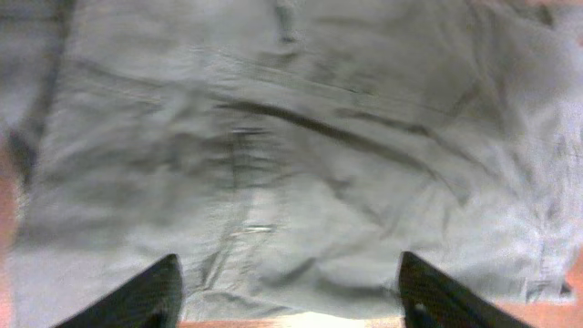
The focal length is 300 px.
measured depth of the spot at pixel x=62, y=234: 18.1 centimeters
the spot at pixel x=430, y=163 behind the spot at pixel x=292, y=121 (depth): 5.3 centimeters
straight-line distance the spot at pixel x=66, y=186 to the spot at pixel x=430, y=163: 29.4 centimeters
